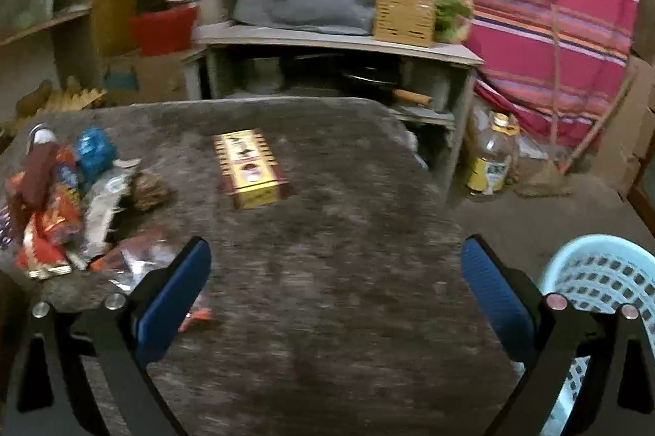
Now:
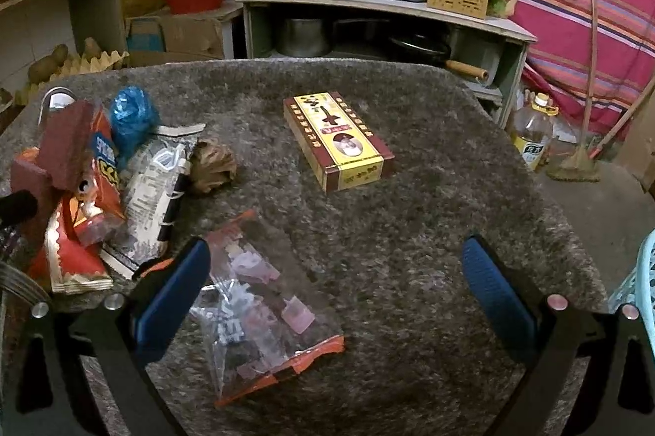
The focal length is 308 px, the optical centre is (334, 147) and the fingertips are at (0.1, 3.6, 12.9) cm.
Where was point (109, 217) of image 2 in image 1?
[70, 225]
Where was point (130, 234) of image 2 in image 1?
[85, 237]
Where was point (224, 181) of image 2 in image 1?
[158, 201]
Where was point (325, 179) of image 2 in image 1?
[231, 200]
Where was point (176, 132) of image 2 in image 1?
[125, 164]
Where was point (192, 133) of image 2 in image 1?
[133, 165]
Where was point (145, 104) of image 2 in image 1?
[104, 141]
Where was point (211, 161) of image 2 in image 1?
[145, 187]
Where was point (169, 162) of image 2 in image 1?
[117, 187]
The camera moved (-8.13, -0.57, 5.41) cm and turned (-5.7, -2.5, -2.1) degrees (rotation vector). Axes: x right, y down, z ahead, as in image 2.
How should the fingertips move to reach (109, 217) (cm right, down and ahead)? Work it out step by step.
Same point in image 1: (70, 225)
Lens distortion: too large to triangulate
Estimated depth ≈ 15.8 cm
Right of the camera ≈ -14.7 cm
Down from the camera ≈ 4.5 cm
From the fingertips = (right, down, depth) - fingertips = (-14.7, 4.5, 15.8) - (0.1, 3.6, 12.9) = (-14.8, 0.9, 2.9) cm
Between the fingers? no
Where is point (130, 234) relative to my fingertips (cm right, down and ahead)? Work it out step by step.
Same point in image 1: (85, 237)
Lens distortion: too large to triangulate
Estimated depth ≈ 16.9 cm
Right of the camera ≈ -13.8 cm
Down from the camera ≈ 5.9 cm
From the fingertips = (right, down, depth) - fingertips = (-13.8, 5.9, 16.9) - (0.1, 3.6, 12.9) = (-13.9, 2.3, 4.0) cm
Between the fingers? no
